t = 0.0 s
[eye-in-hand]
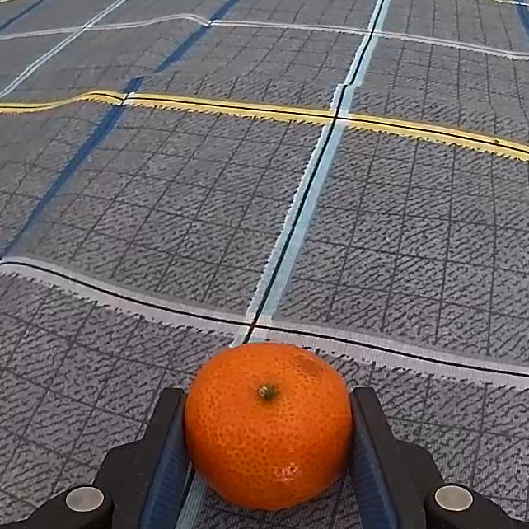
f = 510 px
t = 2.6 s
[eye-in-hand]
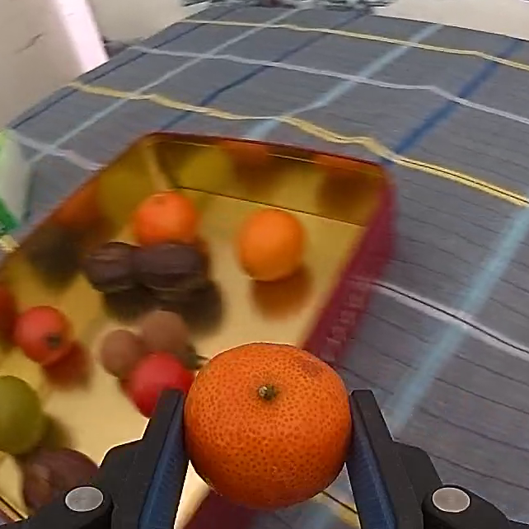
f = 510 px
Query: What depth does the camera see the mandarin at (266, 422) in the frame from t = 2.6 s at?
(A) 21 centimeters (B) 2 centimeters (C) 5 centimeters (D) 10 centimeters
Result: (D) 10 centimeters
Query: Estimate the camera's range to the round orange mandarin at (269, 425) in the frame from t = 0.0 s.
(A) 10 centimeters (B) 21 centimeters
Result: (A) 10 centimeters
